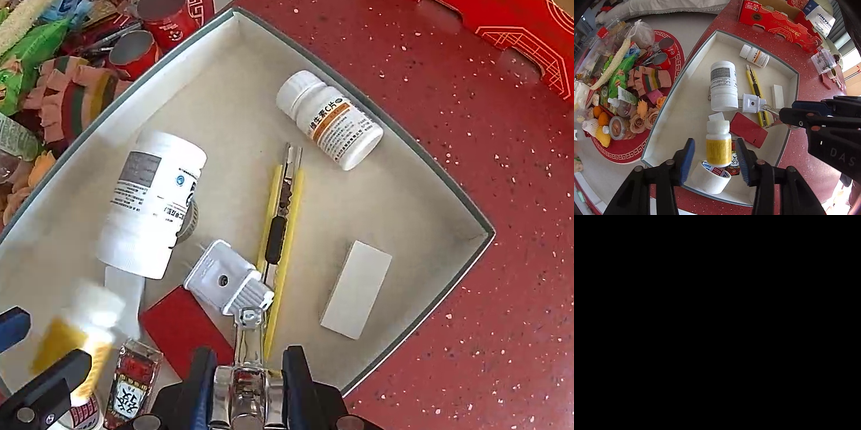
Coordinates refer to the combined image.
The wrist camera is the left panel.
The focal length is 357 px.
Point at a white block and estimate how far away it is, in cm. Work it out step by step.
Location: (356, 290)
Endpoints: (338, 333), (374, 247)
Apparent size = √((374 − 338)² + (333 − 247)²) = 93 px
Physical size ≈ 5.0 cm
Depth = focal length × physical size ÷ apparent size = 357 × 5.0 ÷ 93 = 19.2 cm
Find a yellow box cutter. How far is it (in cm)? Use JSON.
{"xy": [284, 212], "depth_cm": 19.4}
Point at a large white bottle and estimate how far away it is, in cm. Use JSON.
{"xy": [154, 200], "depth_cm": 16.0}
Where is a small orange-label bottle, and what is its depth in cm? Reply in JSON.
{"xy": [330, 120], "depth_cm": 17.1}
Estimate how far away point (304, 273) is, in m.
0.198
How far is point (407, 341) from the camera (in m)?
0.193
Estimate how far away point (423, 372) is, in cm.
18.9
